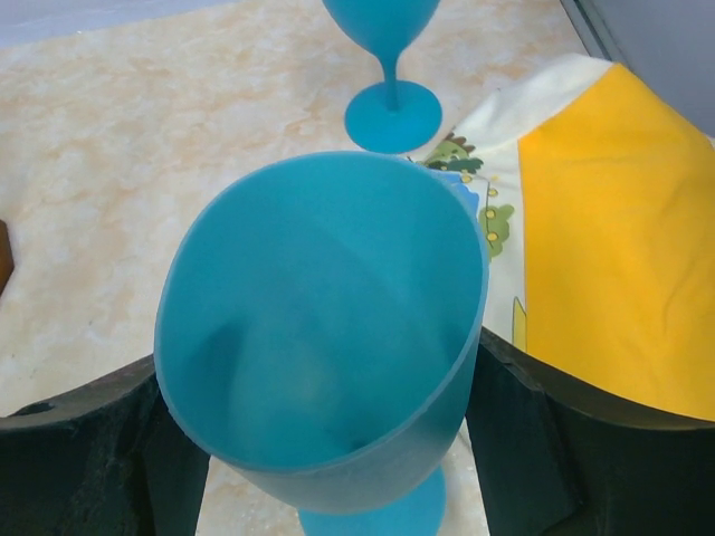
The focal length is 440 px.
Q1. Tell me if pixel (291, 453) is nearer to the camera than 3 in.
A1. No.

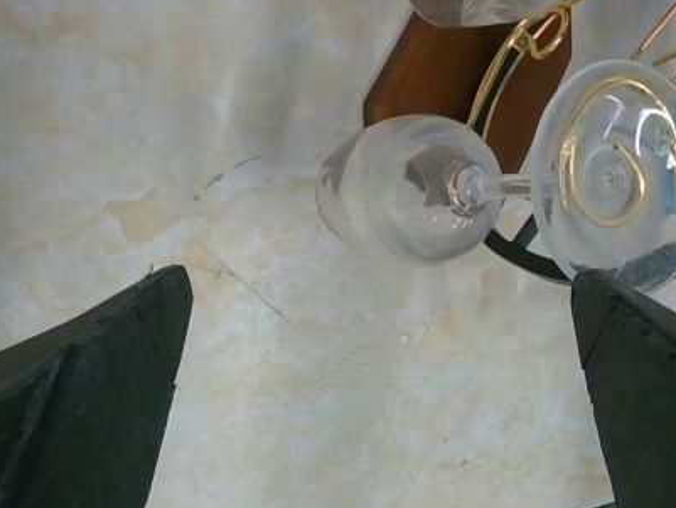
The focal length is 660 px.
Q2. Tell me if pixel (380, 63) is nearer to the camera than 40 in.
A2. Yes.

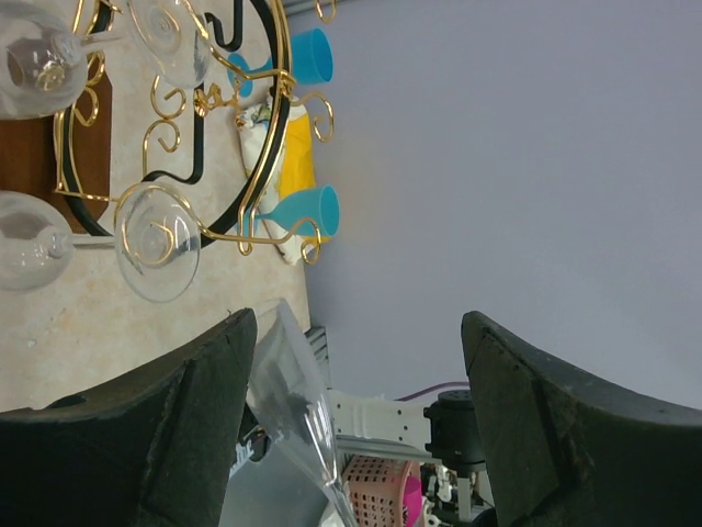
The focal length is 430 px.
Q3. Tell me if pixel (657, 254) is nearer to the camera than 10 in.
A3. No.

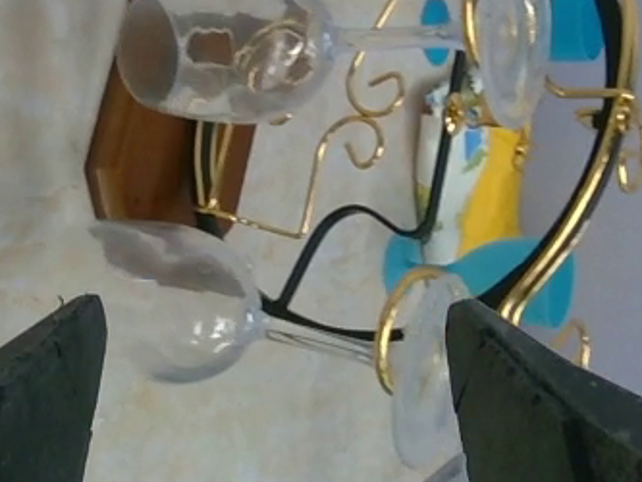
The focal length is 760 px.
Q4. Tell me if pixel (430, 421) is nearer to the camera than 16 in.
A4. Yes.

